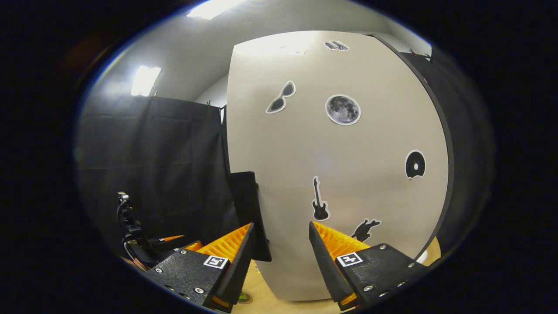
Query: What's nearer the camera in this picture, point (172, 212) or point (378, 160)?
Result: point (378, 160)
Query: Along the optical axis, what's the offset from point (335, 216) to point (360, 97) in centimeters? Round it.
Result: -4 centimeters
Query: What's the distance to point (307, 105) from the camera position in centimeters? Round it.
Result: 21 centimeters
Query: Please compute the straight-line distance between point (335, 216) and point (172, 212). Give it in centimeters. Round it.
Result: 111 centimeters
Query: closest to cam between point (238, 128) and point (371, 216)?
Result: point (371, 216)
